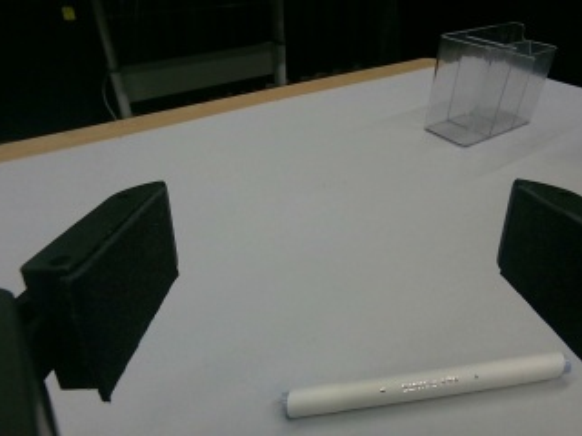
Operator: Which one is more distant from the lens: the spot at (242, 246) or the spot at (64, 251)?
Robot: The spot at (242, 246) is more distant.
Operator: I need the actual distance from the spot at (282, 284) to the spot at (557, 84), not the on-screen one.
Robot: ~22.9 in
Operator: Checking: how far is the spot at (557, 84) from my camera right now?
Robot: About 23.0 in from the camera.
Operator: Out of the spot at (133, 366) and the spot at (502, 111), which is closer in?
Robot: I'd say the spot at (133, 366).
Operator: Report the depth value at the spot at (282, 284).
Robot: The depth is 10.3 in.
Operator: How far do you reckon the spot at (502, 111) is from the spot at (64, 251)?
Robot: Straight line: 17.8 in.
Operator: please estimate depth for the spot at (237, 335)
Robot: 9.1 in, roughly.
